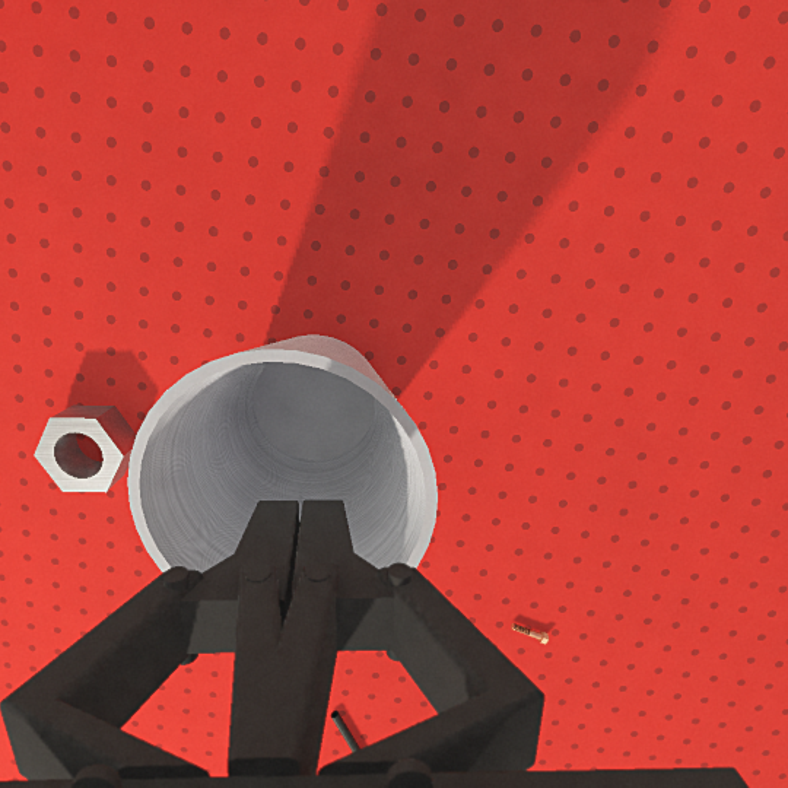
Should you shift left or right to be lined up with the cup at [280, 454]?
Hmm, left.
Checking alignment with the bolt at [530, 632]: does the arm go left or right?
From what I can see, right.
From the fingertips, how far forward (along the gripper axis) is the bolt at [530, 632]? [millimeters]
About 80mm.
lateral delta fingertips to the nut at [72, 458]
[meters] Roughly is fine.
Approximately 0.10m to the left.
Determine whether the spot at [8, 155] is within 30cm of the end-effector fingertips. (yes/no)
Yes.
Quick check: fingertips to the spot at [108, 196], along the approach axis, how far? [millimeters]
101mm or so.
